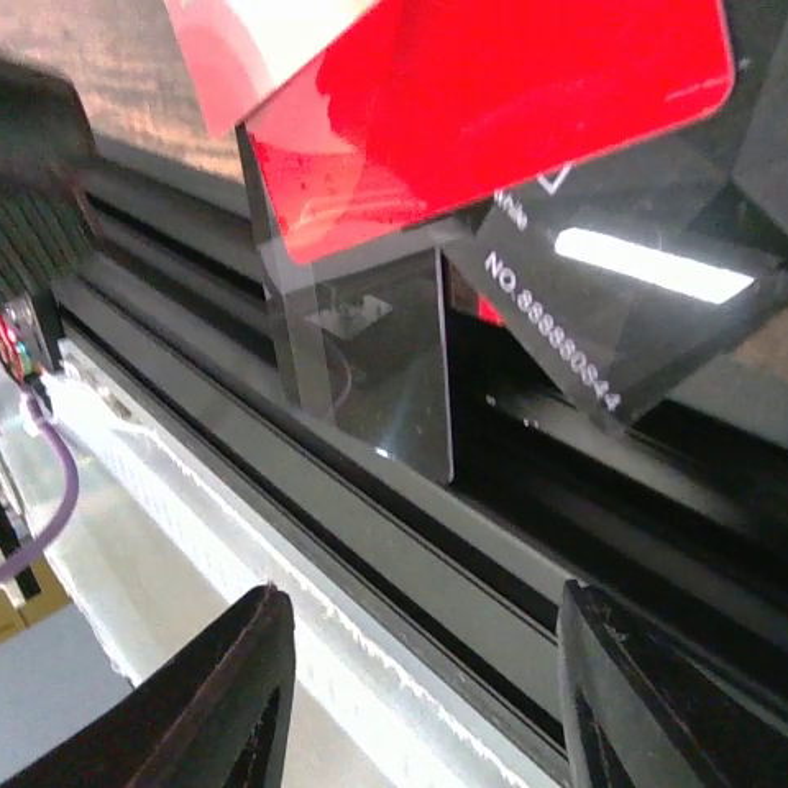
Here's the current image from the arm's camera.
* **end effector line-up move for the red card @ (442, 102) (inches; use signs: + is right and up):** [0.1, 2.8]
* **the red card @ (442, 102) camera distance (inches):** 3.4
